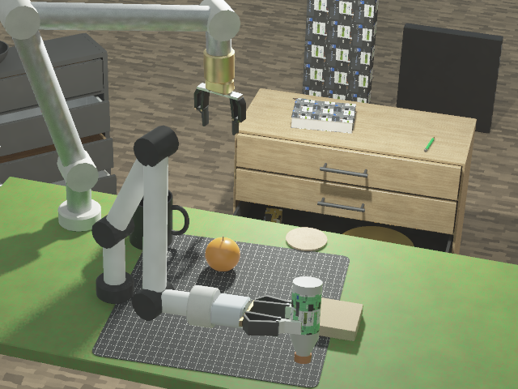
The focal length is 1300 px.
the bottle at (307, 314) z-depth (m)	2.23
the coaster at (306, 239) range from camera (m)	2.69
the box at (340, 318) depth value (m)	2.42
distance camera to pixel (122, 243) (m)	2.43
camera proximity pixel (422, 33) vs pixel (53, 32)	pixel (422, 33)
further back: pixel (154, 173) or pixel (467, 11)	pixel (467, 11)
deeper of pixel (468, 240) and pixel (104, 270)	pixel (468, 240)
